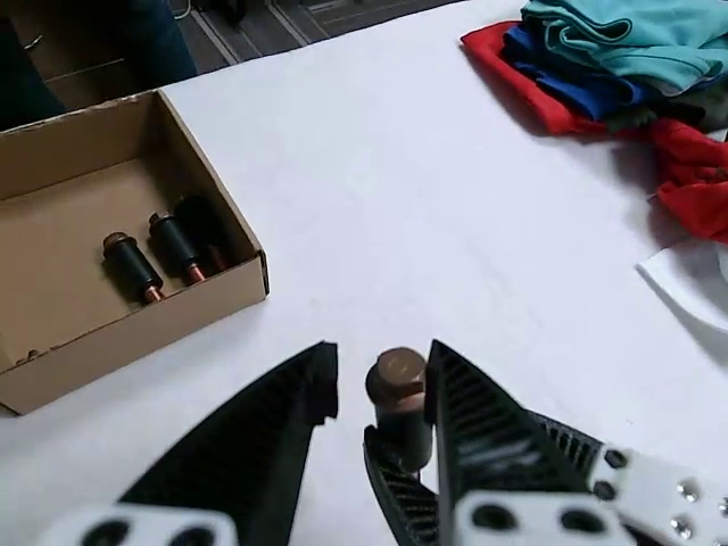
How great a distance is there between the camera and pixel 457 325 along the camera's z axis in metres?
0.330

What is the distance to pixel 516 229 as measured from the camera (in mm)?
379

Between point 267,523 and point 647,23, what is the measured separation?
491 mm

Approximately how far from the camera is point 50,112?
945mm

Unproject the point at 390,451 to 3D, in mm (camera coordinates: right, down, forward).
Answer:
(8, 53, 153)

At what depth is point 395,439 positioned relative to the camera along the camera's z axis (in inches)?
6.00

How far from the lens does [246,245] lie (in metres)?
0.296

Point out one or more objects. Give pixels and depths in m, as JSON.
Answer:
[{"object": "box", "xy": [137, 331], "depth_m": 0.274}]

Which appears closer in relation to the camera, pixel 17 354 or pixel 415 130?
pixel 17 354

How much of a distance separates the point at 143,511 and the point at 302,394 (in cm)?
4.2

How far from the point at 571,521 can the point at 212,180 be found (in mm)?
281

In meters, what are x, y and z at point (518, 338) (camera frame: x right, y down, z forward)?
(0.099, 0.042, 0.330)

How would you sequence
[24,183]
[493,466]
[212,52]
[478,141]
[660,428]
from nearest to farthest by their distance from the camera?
[493,466] → [660,428] → [24,183] → [478,141] → [212,52]

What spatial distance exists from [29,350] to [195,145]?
0.153 meters

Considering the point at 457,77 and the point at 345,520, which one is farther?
the point at 457,77

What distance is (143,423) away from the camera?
0.279m

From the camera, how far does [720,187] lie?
34.9 cm

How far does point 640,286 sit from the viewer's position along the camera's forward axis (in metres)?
0.363
